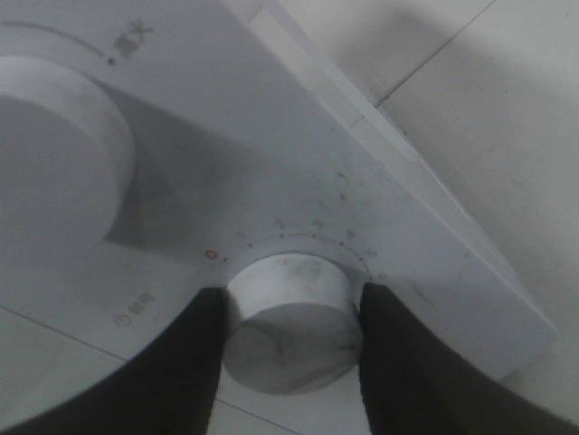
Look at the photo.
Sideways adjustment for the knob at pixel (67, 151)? Left 3.9 centimetres.
